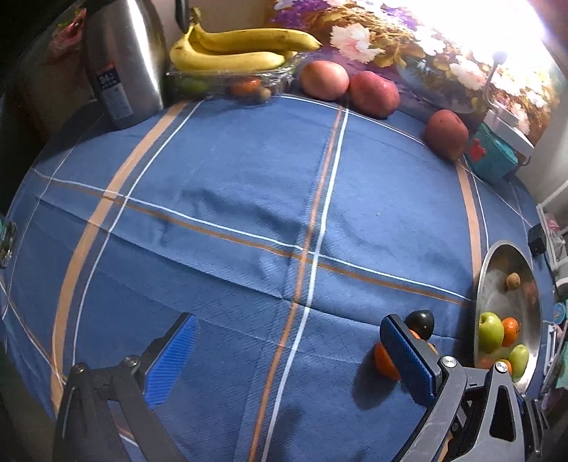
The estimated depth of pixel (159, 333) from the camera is fourteen centimetres.
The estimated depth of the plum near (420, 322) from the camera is fourteen centimetres.
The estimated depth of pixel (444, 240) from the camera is twenty centimetres.
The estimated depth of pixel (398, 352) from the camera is eight centimetres.
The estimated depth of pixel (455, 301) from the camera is seventeen centimetres.
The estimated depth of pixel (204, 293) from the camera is sixteen centimetres.
